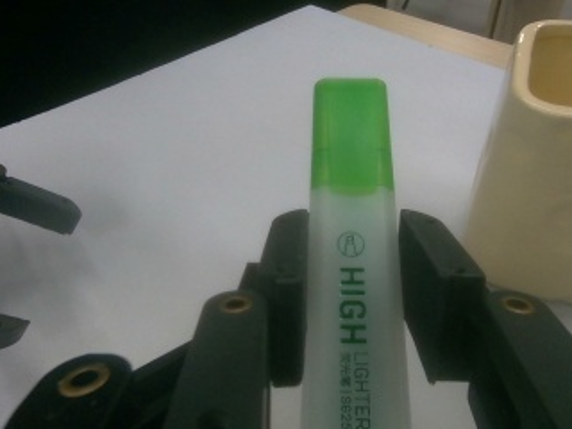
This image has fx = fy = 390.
[request] How far apart are the surface at <381, 251> and the surface at <258, 90> in real space, point to point?
A) 10 centimetres B) 32 centimetres C) 18 centimetres
[reply] B) 32 centimetres
[request] Depth-wise, the surface at <193, 202> or the surface at <381, 251>: which comes first?
A) the surface at <193, 202> B) the surface at <381, 251>
[reply] B) the surface at <381, 251>
[request] Say how far the surface at <115, 36> is from the green highlighter located at <351, 269>.
A) 67 centimetres B) 144 centimetres
[reply] A) 67 centimetres
